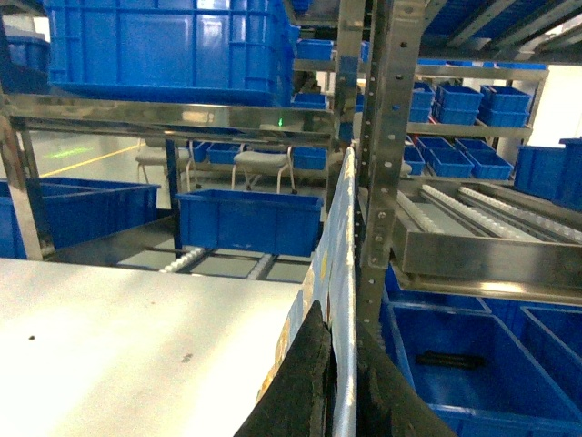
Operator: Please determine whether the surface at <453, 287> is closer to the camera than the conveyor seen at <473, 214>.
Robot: Yep
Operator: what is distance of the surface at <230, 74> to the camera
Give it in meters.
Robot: 0.621 m
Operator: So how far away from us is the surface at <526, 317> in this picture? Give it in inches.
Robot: 46.1 in
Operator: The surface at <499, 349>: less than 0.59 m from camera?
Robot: Nope
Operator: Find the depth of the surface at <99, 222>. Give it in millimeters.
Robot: 1130 mm
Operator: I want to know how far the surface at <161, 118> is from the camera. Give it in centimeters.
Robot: 64.5 cm
